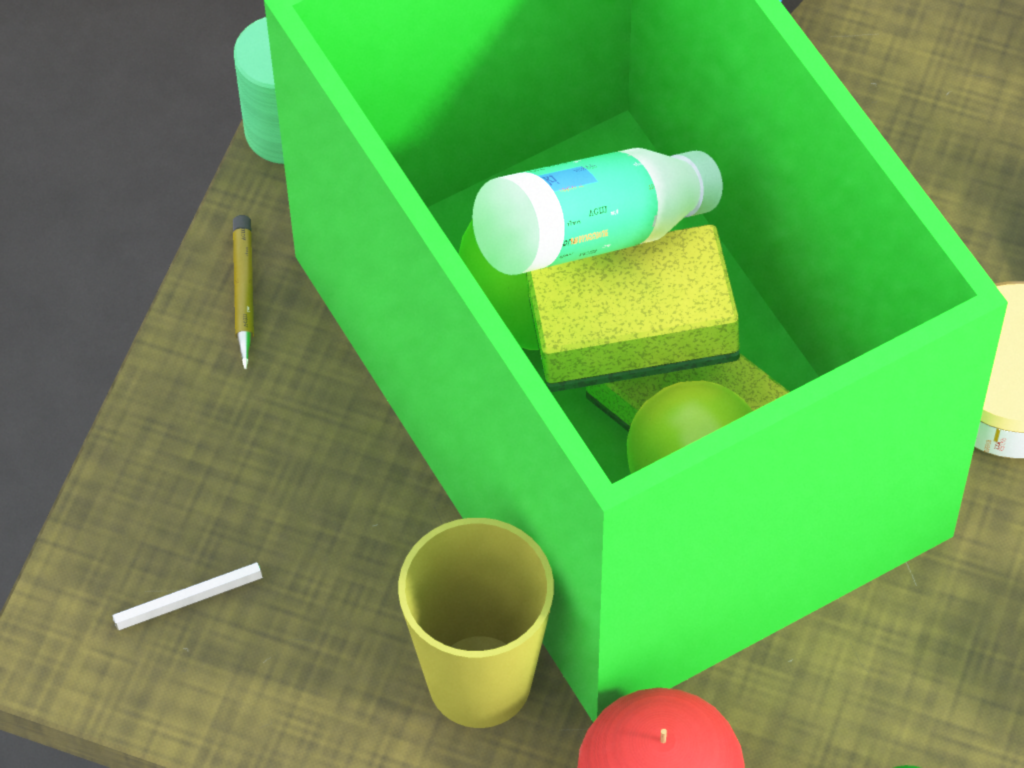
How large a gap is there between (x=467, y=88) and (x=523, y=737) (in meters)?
0.320

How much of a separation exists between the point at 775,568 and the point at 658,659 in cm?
6.9

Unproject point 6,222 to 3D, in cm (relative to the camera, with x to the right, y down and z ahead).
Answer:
(-41.2, -13.2, 271.9)

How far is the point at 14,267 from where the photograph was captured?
2697 mm

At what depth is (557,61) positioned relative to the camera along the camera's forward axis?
1657 millimetres

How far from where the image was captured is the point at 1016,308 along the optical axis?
1633 mm

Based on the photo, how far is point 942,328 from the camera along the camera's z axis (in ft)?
4.637

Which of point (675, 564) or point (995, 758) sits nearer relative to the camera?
point (675, 564)

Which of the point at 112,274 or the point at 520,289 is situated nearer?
the point at 520,289

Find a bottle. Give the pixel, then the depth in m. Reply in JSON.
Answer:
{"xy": [590, 206], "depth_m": 1.512}

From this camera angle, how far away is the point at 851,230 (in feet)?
4.989

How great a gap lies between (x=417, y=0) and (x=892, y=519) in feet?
1.073

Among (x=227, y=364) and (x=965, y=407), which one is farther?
(x=227, y=364)

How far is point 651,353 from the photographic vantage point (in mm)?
1551

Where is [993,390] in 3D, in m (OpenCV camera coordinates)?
(0.233, 0.003, 1.610)

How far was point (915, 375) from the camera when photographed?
143.0 cm

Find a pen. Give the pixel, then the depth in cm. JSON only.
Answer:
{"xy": [243, 284], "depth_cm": 167.4}

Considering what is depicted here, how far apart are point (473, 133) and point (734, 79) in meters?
0.161

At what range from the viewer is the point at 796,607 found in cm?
157.5
